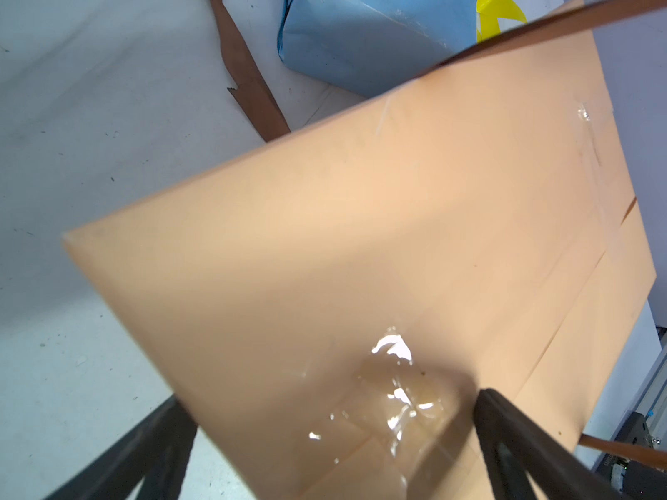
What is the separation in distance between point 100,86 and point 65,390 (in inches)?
6.45

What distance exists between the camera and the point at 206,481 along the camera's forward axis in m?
0.178

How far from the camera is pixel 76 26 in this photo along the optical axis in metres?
0.169

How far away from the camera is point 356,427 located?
0.082m

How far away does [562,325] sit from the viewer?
0.418 feet

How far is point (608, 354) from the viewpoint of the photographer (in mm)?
151

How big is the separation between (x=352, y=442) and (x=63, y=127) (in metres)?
0.214

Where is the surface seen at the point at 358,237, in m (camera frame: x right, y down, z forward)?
(0.007, -0.003, 0.075)

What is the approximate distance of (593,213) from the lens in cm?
15.0

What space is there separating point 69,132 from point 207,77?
8.7 cm

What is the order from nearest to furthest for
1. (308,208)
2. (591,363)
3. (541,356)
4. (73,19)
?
(308,208) → (541,356) → (591,363) → (73,19)

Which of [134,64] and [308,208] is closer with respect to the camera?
[308,208]

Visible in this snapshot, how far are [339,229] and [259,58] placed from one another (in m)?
0.202

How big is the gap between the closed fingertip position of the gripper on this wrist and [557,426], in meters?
0.104

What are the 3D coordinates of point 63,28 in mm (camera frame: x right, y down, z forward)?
(-158, -122, 166)

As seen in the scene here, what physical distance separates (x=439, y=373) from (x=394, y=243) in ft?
0.148

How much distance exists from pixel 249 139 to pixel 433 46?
0.143 m

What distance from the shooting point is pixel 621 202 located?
17.1 centimetres

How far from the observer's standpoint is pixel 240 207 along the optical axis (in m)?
0.063

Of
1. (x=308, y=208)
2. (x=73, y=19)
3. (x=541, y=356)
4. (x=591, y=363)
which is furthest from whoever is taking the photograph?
(x=73, y=19)

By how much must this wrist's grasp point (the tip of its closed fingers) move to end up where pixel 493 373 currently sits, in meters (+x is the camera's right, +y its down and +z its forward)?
(0.057, -0.006, 0.007)

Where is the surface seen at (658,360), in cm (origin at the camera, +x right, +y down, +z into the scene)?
(55.2, 17.5, 46.2)

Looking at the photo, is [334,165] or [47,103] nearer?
[334,165]

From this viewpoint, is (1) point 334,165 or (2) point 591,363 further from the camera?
(2) point 591,363

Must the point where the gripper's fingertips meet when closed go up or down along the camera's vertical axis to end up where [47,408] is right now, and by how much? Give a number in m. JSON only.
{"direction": "down", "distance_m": 0.028}

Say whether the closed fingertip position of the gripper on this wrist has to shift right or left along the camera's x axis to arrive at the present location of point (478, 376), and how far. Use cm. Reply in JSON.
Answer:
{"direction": "right", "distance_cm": 5.0}

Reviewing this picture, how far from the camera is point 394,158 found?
80 mm
